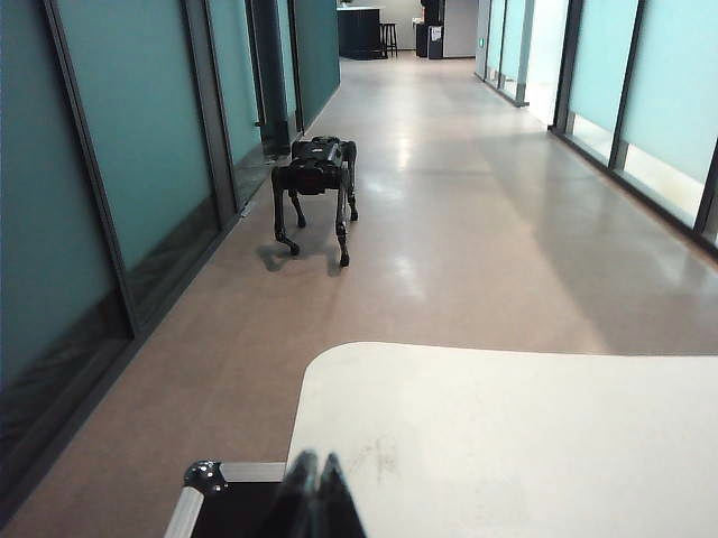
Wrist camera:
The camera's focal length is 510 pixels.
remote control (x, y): Not in view.
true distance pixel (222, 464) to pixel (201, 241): 1.69m.
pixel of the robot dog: (316, 168)
